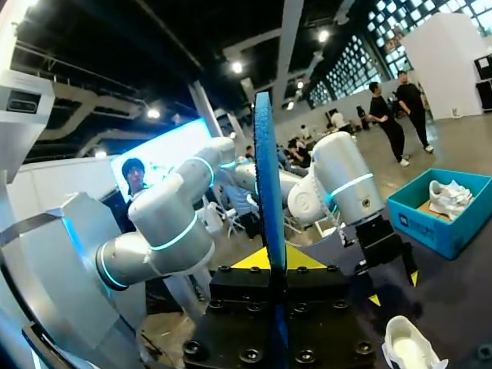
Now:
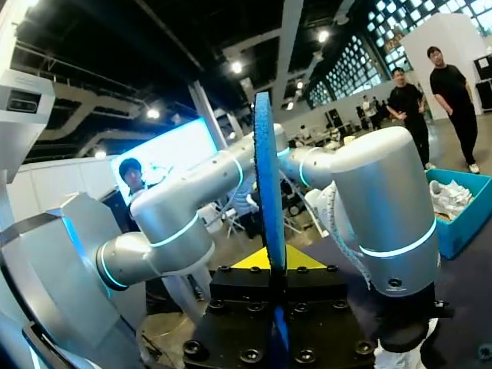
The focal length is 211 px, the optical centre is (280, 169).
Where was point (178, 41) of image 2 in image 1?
[178, 41]
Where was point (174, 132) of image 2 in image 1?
[175, 132]
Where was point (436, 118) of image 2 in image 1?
[436, 118]
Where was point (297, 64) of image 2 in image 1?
[297, 64]
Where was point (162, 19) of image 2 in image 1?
[162, 19]
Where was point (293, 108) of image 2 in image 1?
[293, 108]
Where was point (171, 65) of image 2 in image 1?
[171, 65]
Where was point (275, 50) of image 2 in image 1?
[275, 50]
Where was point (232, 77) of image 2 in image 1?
[232, 77]
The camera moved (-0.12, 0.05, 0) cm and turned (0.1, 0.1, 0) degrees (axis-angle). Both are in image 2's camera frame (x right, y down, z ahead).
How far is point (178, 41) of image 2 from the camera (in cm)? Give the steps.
In image 1: (178, 41)
Lens distortion: too large to triangulate
Depth: about 394.0 cm
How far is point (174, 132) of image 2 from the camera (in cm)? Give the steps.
In image 1: (175, 132)
Lens distortion: too large to triangulate
Depth: about 177.3 cm
